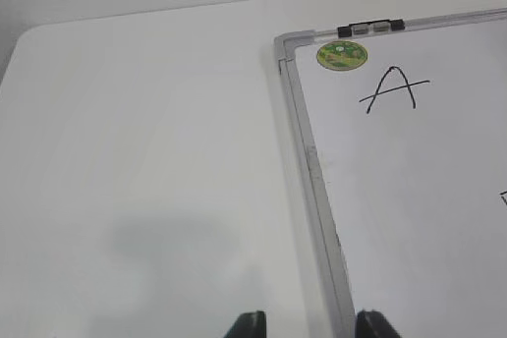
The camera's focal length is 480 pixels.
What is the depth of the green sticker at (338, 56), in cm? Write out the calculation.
Actual size ≈ 5.7 cm
Edge pixels: (316, 56), (366, 56)
Apparent size = 366 − 316 = 50 px
Depth = focal length × actual size ÷ apparent size = 480 × 5.7 ÷ 50 = 54.7 cm
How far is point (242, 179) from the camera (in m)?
0.447
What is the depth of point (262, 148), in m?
0.472
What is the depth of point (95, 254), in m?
0.392
